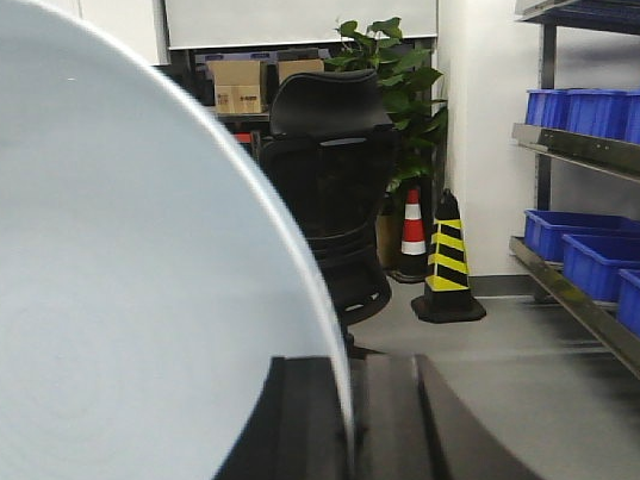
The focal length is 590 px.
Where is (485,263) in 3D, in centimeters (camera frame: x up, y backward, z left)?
(-12.1, -295.4, -83.9)

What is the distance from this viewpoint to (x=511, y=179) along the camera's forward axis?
2.832m

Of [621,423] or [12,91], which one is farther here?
[621,423]

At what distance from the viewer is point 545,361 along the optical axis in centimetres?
234.6

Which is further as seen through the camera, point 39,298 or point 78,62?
point 39,298

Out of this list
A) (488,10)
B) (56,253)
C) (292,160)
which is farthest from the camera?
(488,10)

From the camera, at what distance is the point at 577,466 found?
5.642ft

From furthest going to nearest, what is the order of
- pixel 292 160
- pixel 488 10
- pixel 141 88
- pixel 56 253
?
pixel 488 10 → pixel 292 160 → pixel 56 253 → pixel 141 88

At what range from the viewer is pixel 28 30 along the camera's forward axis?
0.128m

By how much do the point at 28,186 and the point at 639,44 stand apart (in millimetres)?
2981

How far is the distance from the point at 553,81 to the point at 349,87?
1091mm

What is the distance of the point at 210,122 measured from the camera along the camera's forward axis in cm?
12.3

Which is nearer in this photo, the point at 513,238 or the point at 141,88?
the point at 141,88

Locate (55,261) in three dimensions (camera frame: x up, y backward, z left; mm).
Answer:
(-5, -150, 66)

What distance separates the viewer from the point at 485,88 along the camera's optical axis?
9.046 feet

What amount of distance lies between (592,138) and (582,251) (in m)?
0.441

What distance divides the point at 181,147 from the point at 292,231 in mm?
31

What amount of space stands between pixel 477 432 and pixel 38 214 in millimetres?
118

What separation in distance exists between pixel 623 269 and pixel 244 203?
1.996 meters

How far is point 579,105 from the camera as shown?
6.624 ft

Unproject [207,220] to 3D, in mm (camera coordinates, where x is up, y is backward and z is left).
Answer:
(4, -131, 25)

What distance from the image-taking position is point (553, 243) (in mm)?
2399

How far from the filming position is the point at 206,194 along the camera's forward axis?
128 millimetres
